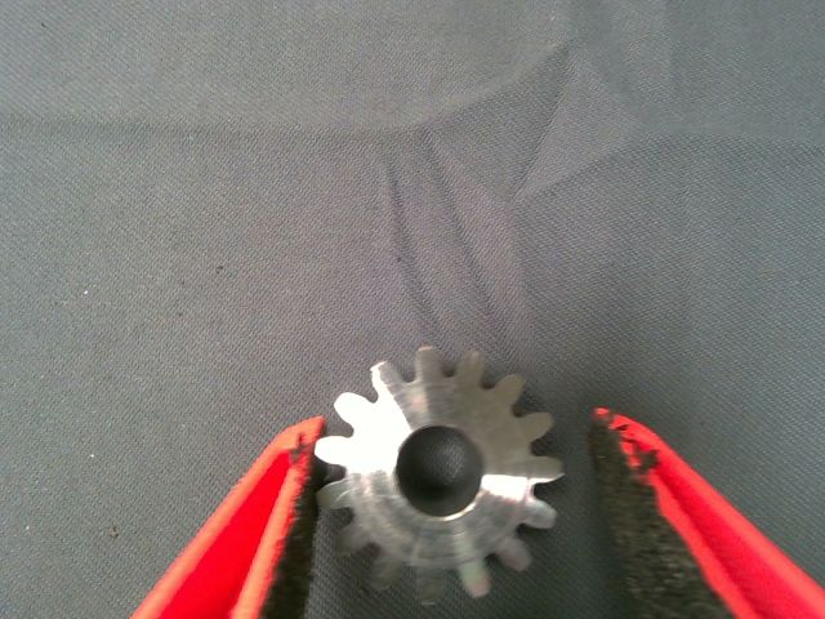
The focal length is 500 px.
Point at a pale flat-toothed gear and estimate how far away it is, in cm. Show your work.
Location: (433, 538)
Edges: (377, 394), (512, 567)
Size in the image = √((512 − 377)² + (567 − 394)²) = 219 px
Actual size ≈ 3.9 cm
Distance = focal length × actual size ÷ size in the image = 500 × 3.9 ÷ 219 = 8.9 cm
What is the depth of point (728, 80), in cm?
12.5
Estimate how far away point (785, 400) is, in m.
0.11
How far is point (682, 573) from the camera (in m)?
0.06
